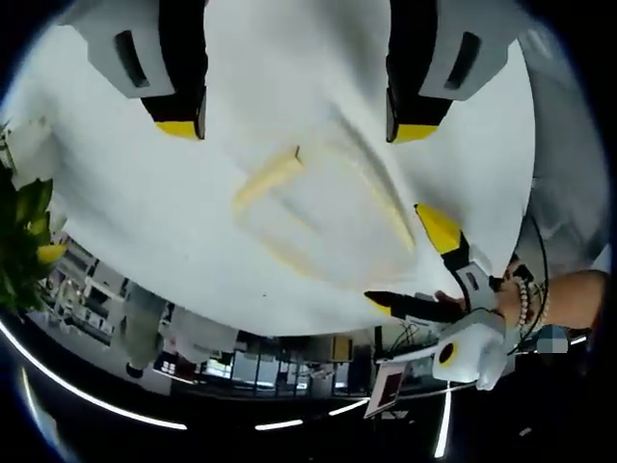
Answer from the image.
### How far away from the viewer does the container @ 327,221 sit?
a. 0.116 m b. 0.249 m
b. 0.249 m

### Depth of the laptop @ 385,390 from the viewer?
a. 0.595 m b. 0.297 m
a. 0.595 m

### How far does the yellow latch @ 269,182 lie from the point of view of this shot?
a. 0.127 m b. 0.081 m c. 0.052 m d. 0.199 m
d. 0.199 m

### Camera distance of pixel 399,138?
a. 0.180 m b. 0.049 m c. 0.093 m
c. 0.093 m

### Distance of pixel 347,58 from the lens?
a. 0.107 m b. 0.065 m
a. 0.107 m

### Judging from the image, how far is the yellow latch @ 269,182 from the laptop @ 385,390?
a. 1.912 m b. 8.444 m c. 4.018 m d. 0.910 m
d. 0.910 m

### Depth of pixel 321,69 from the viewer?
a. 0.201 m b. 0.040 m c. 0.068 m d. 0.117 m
d. 0.117 m

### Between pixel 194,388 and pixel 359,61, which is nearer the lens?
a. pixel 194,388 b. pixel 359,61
b. pixel 359,61

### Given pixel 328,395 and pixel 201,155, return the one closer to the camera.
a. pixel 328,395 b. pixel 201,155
b. pixel 201,155

